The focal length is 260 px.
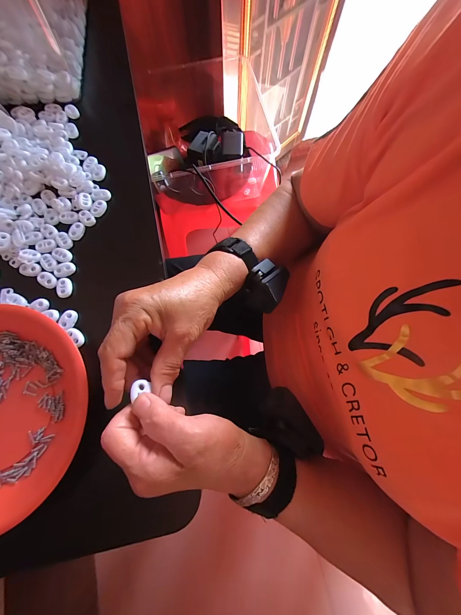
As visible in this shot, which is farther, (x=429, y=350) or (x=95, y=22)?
(x=95, y=22)

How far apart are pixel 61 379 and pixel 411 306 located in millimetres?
307

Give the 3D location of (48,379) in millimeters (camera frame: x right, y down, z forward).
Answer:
(-181, 71, 254)

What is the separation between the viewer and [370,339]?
188 millimetres

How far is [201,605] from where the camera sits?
2.936 ft

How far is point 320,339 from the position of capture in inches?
9.47

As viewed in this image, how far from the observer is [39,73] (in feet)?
1.077

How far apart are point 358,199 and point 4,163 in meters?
0.388

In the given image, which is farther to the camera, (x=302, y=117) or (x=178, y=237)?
(x=302, y=117)

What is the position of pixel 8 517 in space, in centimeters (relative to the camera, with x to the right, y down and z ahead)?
(-17.9, 17.0, 20.6)

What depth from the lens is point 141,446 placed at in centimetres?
17.9

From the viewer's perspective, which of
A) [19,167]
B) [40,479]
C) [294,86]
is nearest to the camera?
[40,479]

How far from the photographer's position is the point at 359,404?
0.197m

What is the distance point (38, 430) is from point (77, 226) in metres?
0.218

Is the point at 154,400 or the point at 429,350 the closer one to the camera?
the point at 429,350

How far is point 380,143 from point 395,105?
0.067ft

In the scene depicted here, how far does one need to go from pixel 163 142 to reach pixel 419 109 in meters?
0.671

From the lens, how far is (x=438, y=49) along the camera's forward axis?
0.136 metres

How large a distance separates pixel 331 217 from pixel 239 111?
25.51 inches

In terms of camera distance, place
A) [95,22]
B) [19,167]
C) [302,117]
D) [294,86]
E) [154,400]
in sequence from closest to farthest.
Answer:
[154,400] < [19,167] < [95,22] < [294,86] < [302,117]

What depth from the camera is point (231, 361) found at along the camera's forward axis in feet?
1.615

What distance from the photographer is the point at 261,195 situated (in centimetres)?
65.3

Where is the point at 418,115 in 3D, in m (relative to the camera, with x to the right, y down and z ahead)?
(0.111, -0.113, 0.151)
